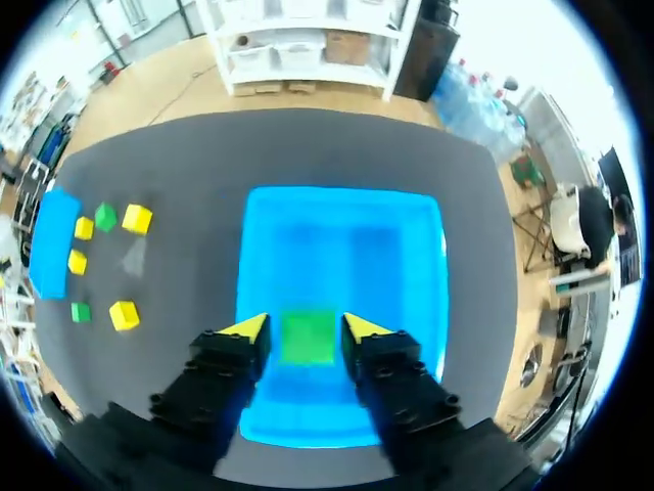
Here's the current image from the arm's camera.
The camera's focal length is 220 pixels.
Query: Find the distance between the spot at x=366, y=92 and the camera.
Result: 1213mm.
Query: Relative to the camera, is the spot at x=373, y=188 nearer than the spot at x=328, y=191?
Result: No.
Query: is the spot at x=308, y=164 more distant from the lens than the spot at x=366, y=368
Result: Yes.
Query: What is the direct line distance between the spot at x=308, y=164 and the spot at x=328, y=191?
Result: 106mm.
